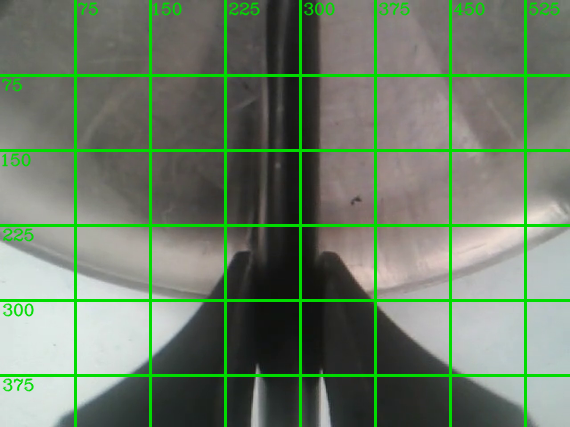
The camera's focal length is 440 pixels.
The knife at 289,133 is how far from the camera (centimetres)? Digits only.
11.0

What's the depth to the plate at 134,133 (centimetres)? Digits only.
11.4

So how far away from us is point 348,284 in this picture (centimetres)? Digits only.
11.1

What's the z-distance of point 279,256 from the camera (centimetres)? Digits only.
11.2

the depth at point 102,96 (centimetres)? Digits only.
10.9

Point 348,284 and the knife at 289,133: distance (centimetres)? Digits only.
4.1

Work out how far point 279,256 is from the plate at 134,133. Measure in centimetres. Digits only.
4.9

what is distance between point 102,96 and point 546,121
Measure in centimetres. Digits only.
12.0

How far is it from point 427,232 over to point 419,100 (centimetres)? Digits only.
4.1

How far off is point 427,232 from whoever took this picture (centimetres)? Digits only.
13.6

